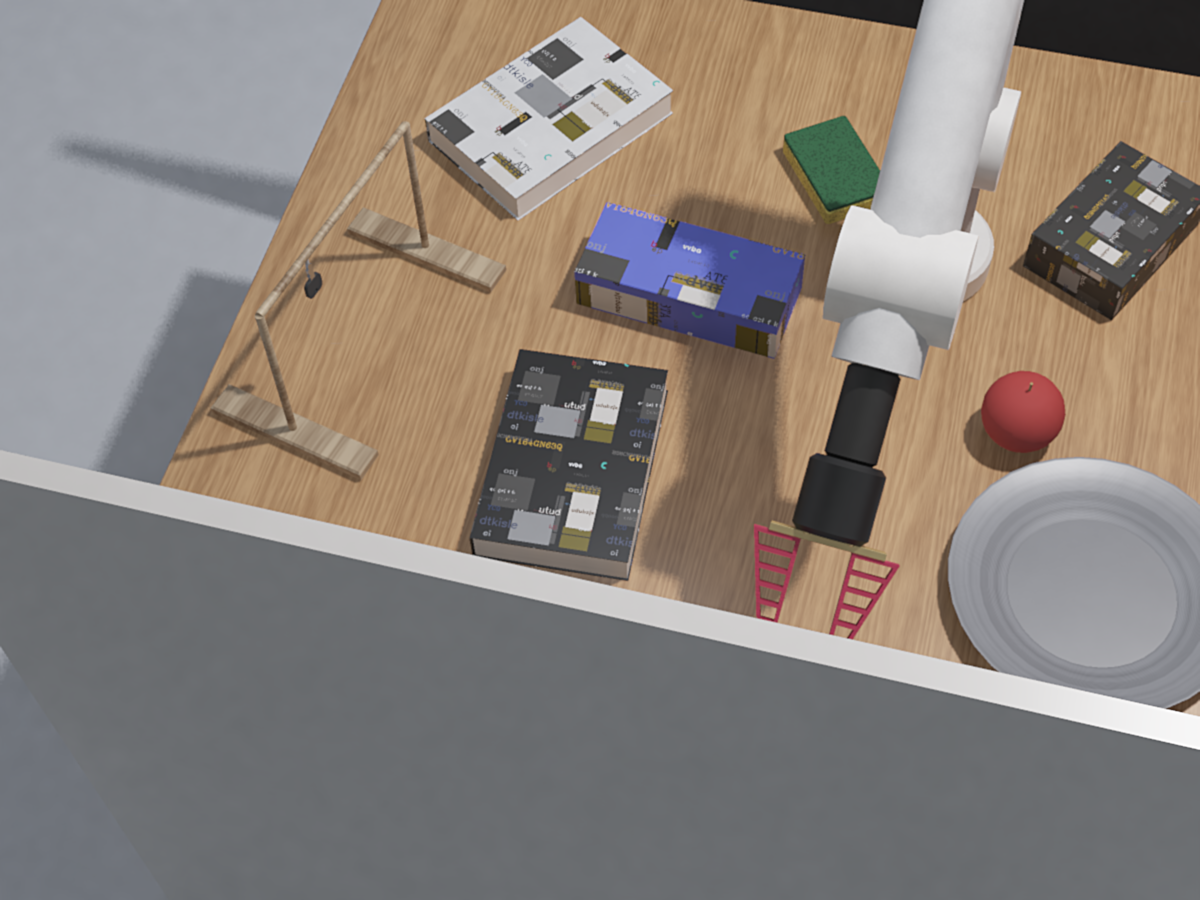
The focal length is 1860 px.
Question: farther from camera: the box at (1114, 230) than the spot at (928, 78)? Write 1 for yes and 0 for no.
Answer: 1

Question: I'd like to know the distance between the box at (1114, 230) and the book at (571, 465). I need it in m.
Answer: That's roughly 0.56 metres.

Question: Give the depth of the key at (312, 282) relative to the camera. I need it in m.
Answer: Roughly 1.59 metres from the viewpoint.

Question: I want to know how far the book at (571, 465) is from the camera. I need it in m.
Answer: Somewhere near 1.62 metres.

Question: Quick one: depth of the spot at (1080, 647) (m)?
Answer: That's 1.55 metres.

